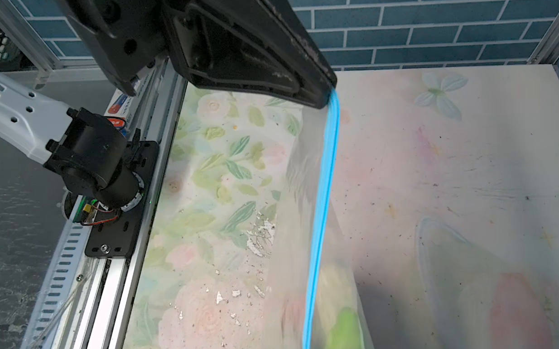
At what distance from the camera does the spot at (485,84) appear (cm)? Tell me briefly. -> Along the camera's viewing axis, the spot at (485,84) is 56.1 cm out.
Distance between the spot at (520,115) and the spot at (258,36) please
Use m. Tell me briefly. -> A string stretched from the spot at (520,115) to the spot at (258,36) would measure 0.587 m.
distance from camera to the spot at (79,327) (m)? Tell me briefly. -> The estimated depth of the spot at (79,327) from the camera is 0.423 m.
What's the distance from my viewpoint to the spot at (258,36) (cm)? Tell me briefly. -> The spot at (258,36) sits 11.9 cm from the camera.
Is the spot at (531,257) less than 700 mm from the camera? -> yep
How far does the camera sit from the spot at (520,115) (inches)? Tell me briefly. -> The estimated depth of the spot at (520,115) from the camera is 20.4 in.
